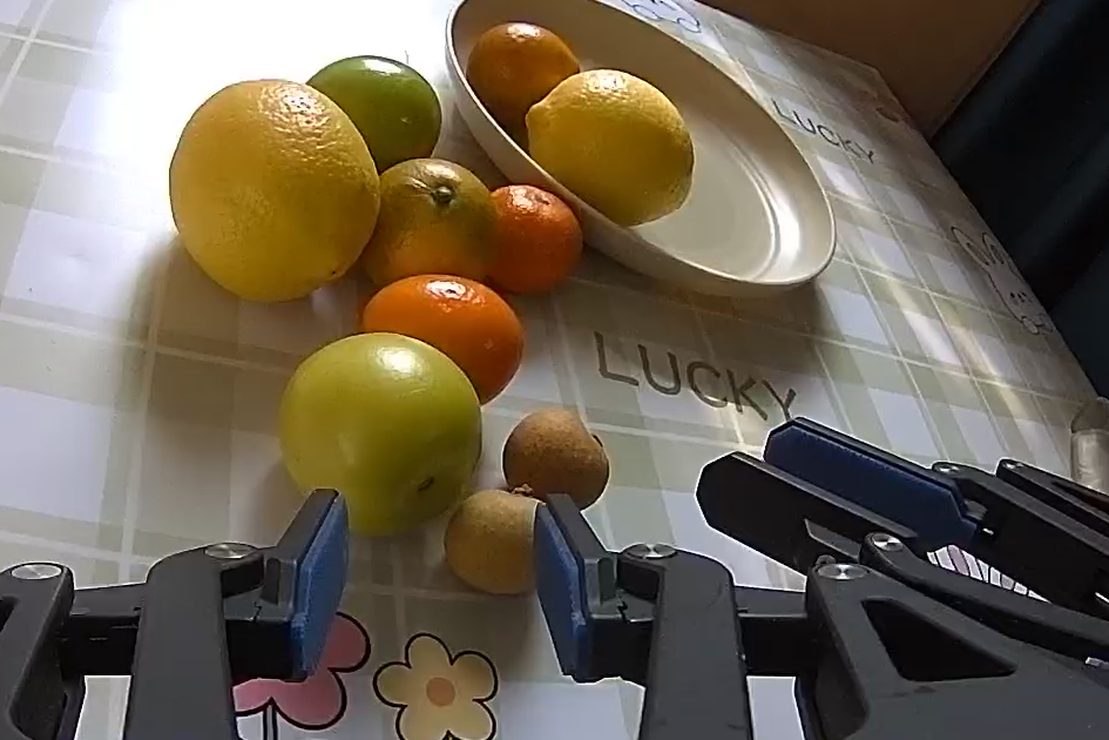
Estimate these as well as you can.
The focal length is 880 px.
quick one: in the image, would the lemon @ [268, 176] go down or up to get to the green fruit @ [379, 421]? down
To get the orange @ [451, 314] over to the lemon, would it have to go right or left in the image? left
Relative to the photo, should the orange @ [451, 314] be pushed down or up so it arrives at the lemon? up
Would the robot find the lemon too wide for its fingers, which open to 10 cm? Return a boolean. false
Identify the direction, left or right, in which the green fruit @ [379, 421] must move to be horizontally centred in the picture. right
